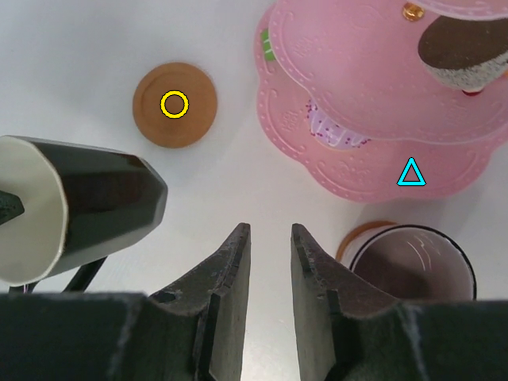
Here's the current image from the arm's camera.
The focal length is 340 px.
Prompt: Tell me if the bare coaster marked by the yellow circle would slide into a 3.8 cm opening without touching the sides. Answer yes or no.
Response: no

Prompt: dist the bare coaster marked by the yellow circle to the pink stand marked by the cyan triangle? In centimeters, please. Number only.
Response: 24.6

